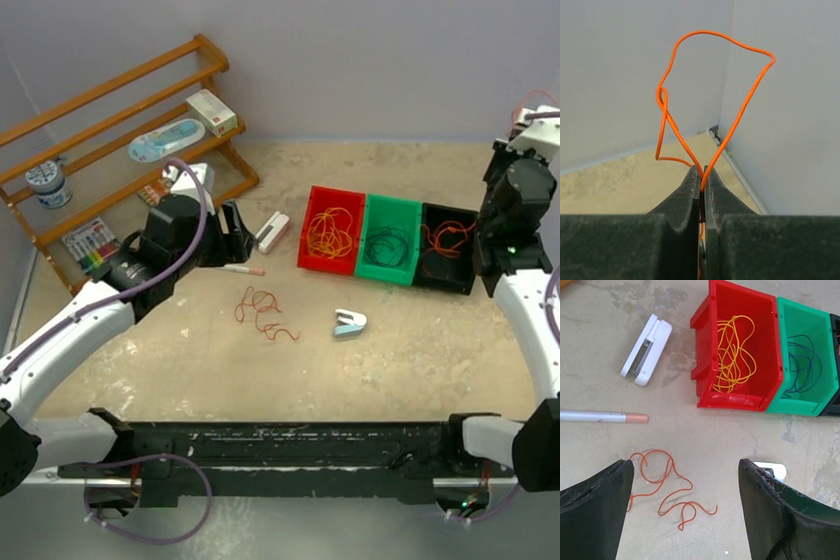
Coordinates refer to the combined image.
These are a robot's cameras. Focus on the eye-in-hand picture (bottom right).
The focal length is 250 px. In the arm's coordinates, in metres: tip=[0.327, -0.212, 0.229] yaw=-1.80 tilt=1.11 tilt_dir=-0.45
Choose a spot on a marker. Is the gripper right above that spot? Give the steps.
Marker: at (598, 417)
Spot straight below the gripper: (627, 473)
Gap right in the picture ≈ -0.043 m
Gap up in the picture ≈ 0.071 m
Picture right, in the arm's axes = (cos(yaw), sin(yaw)) = (cos(-1.80), sin(-1.80)) = (-0.227, -0.974)
Picture up, in the arm's axes = (-sin(yaw), cos(yaw)) = (0.974, -0.227)
Move = gap right × picture right + gap up × picture up = -0.043 × (-0.227, -0.974) + 0.071 × (0.974, -0.227) = (0.079, 0.026) m
Target = tip + move = (0.327, -0.212) + (0.079, 0.026) = (0.406, -0.186) m
Length of the move = √(0.079² + 0.026²) = 0.083 m
Lined up (within 0.02 m)? 0.083 ≥ 0.02, so no
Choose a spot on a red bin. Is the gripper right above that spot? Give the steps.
Red bin: at (704, 350)
Spot straight below the gripper: (627, 473)
Gap right in the picture ≈ 0.092 m
Gap up in the picture ≈ 0.178 m
Picture right, in the arm's axes = (cos(yaw), sin(yaw)) = (cos(-1.80), sin(-1.80)) = (-0.227, -0.974)
Picture up, in the arm's axes = (-sin(yaw), cos(yaw)) = (0.974, -0.227)
Move = gap right × picture right + gap up × picture up = 0.092 × (-0.227, -0.974) + 0.178 × (0.974, -0.227) = (0.152, -0.130) m
Target = tip + move = (0.327, -0.212) + (0.152, -0.130) = (0.479, -0.342) m
Length of the move = √(0.152² + (-0.130)²) = 0.200 m
Lined up (within 0.02 m)? 0.200 ≥ 0.02, so no
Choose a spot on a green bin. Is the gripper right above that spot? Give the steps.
Green bin: at (797, 405)
Spot straight below the gripper: (627, 473)
Gap right in the picture ≈ 0.266 m
Gap up in the picture ≈ 0.115 m
Picture right, in the arm's axes = (cos(yaw), sin(yaw)) = (cos(-1.80), sin(-1.80)) = (-0.227, -0.974)
Picture up, in the arm's axes = (-sin(yaw), cos(yaw)) = (0.974, -0.227)
Move = gap right × picture right + gap up × picture up = 0.266 × (-0.227, -0.974) + 0.115 × (0.974, -0.227) = (0.052, -0.285) m
Target = tip + move = (0.327, -0.212) + (0.052, -0.285) = (0.379, -0.497) m
Length of the move = √(0.052² + (-0.285)²) = 0.290 m
Lined up (within 0.02 m)? 0.290 ≥ 0.02, so no
